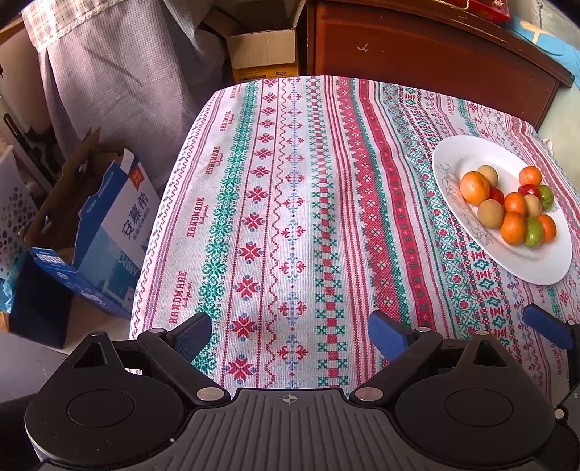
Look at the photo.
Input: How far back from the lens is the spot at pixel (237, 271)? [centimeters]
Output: 19.2
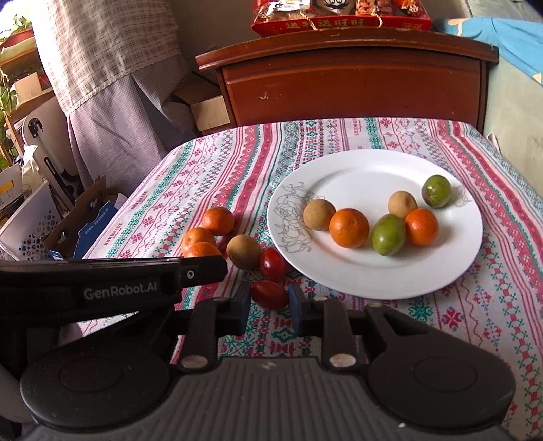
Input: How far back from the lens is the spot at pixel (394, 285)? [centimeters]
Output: 15.2
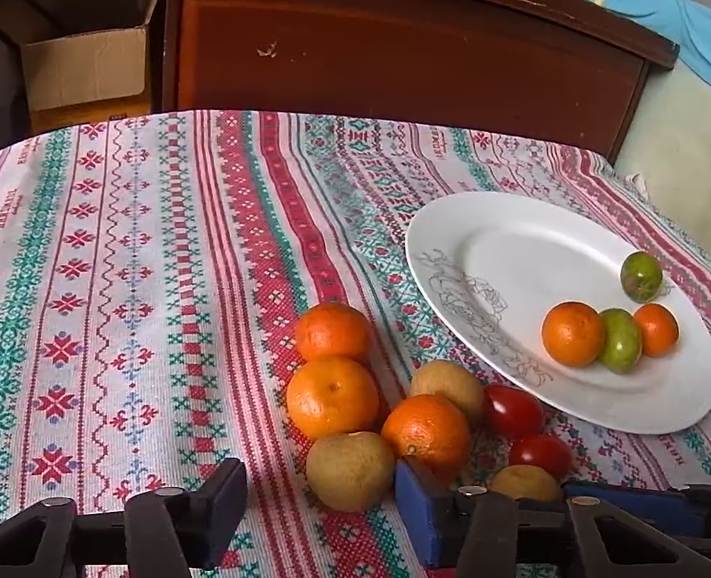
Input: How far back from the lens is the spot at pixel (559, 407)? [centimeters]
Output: 20.1
